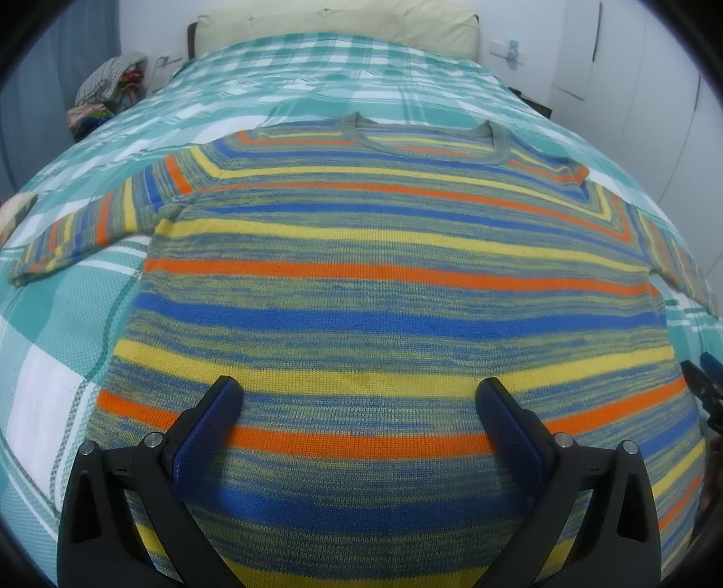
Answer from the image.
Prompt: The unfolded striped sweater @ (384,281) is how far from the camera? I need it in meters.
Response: About 0.123 meters.

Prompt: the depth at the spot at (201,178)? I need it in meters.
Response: About 0.185 meters.

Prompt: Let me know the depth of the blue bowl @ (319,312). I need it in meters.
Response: Can't see any blue bowl.

